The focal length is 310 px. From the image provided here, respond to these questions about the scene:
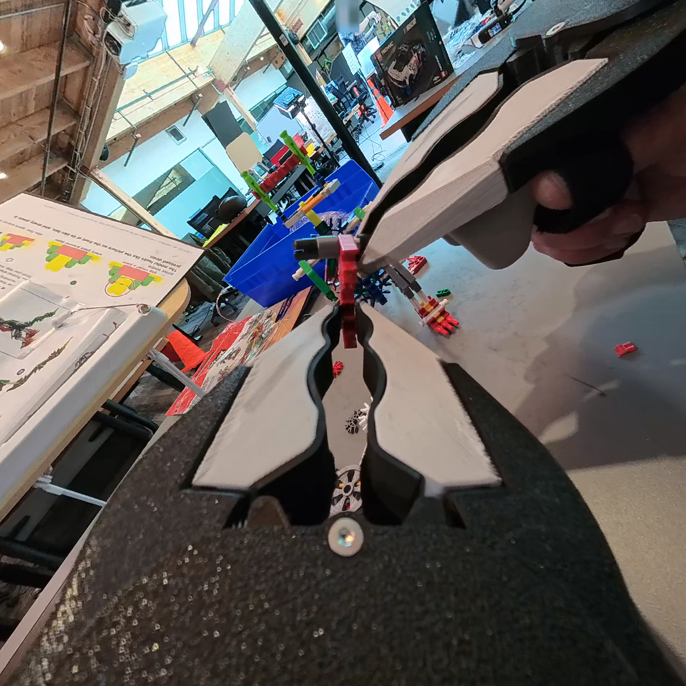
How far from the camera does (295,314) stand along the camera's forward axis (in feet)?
1.659

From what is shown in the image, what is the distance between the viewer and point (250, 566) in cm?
4.9

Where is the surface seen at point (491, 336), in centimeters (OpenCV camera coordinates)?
(11.9, -0.5, 24.3)

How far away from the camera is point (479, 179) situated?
0.338 feet

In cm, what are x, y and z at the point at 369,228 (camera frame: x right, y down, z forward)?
(1.3, -5.2, 13.9)

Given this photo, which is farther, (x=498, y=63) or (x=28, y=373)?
(x=28, y=373)

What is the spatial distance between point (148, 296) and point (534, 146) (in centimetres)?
38.7

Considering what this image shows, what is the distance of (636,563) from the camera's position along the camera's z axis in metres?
0.124

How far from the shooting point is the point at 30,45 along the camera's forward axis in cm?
373.4

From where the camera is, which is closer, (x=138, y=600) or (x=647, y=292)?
(x=138, y=600)

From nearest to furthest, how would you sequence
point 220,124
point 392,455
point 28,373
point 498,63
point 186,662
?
point 186,662, point 392,455, point 498,63, point 28,373, point 220,124

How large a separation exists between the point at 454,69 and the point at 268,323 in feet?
4.950

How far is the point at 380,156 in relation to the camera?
3.912 meters

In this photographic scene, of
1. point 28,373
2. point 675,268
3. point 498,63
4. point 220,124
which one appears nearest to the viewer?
point 498,63

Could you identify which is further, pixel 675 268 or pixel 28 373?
pixel 28 373

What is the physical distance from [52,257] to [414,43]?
1626mm

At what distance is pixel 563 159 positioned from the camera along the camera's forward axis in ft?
0.325

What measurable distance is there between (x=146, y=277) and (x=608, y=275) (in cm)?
45.0

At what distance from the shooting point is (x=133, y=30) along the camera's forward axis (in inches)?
128.66

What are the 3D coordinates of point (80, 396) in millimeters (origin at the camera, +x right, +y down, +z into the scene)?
(-230, 47, 282)

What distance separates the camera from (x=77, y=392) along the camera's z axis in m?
0.280

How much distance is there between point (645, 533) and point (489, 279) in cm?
21.2
